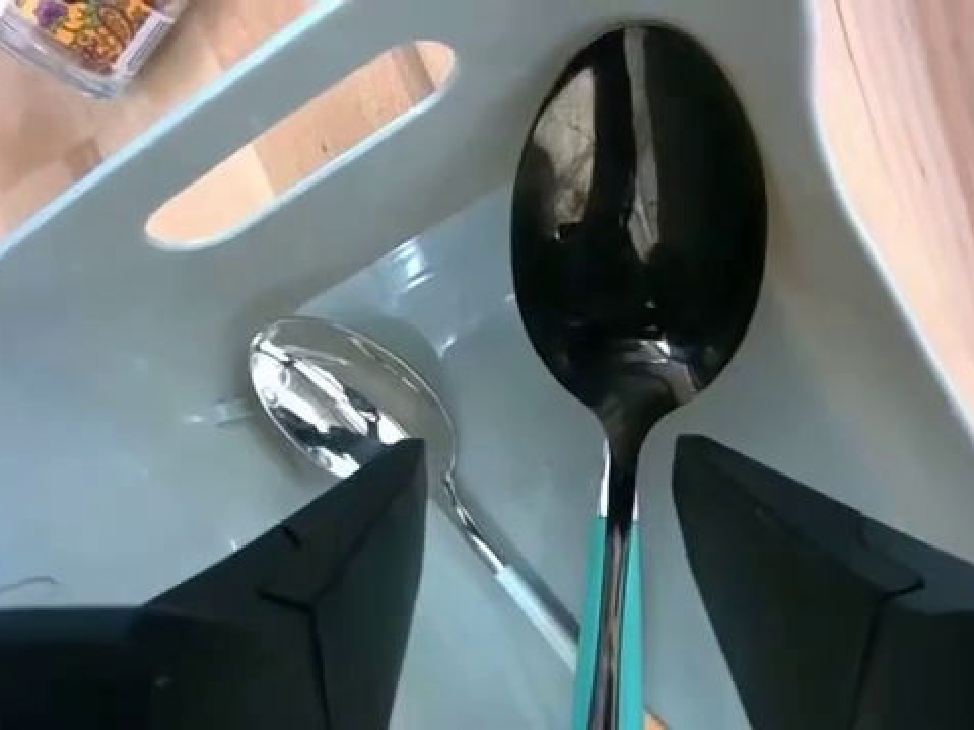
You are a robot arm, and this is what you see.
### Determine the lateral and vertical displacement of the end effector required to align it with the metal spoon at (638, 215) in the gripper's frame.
0.4 inches to the right, 1.6 inches up.

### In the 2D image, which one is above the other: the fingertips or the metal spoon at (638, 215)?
The metal spoon at (638, 215).

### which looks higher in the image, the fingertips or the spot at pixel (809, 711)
The fingertips.

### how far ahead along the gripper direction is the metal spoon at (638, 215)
~0.5 inches.

